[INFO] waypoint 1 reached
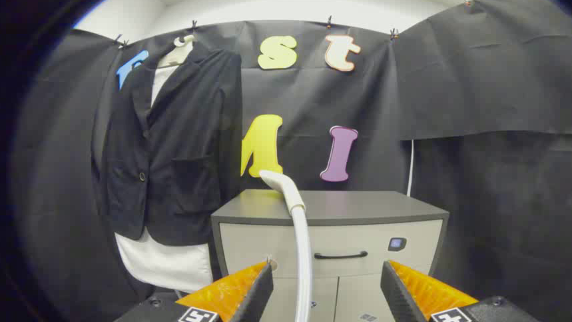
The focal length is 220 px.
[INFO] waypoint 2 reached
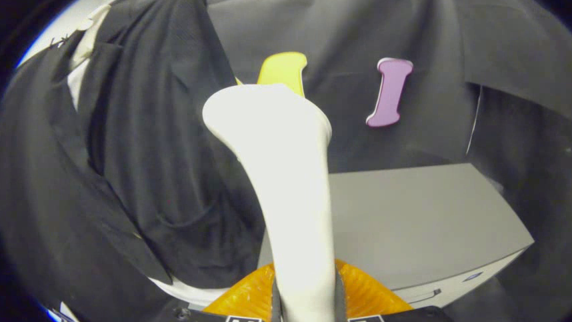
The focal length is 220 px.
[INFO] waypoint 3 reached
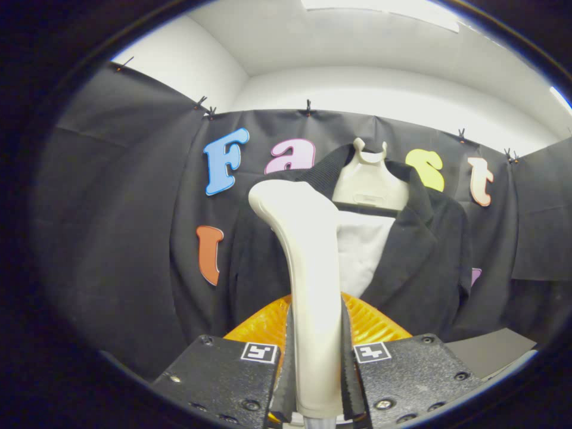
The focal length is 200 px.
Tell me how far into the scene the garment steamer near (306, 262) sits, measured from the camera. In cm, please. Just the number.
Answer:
11.7
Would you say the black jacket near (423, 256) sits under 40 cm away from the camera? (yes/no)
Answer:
Yes
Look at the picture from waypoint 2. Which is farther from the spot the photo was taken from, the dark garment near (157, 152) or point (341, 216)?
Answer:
point (341, 216)
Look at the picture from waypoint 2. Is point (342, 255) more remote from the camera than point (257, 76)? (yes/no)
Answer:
No
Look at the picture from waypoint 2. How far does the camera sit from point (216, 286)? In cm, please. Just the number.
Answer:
38.1
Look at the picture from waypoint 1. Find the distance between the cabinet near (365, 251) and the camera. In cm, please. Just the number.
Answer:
39.8
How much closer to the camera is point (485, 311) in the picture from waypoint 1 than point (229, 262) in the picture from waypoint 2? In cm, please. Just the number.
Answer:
31.1
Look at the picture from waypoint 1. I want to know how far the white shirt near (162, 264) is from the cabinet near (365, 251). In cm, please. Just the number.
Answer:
51.6
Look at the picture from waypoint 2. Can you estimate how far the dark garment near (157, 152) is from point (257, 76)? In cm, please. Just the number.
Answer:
49.4
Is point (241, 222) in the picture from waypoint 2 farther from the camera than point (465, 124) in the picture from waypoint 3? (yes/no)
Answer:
No
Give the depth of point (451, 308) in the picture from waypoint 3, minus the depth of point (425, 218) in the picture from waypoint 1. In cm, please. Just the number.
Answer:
-21.0
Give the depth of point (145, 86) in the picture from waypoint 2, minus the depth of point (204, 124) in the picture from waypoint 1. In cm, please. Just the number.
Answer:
-29.0
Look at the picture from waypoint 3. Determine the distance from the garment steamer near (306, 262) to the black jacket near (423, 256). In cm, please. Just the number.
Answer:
18.9
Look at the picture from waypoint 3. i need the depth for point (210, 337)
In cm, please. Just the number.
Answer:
7.0
